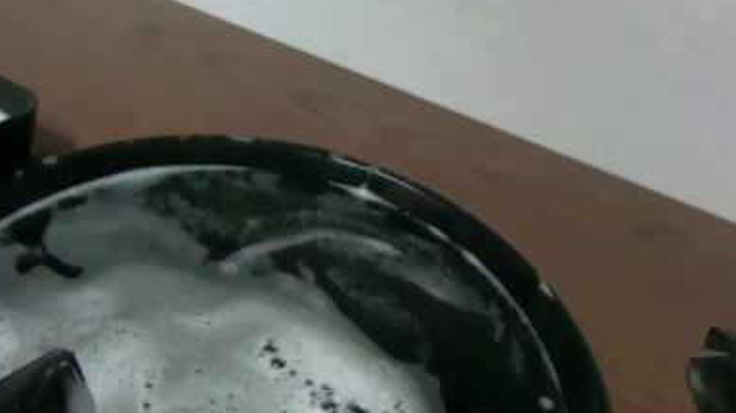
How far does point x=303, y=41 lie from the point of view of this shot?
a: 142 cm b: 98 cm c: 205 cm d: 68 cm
d
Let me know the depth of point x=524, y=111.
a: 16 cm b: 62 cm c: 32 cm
b
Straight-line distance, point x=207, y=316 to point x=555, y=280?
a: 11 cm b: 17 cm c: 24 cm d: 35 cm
c
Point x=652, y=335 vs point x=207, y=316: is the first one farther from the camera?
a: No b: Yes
b
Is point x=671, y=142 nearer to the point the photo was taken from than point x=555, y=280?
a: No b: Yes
a
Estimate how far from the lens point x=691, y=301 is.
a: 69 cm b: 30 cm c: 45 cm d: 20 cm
c
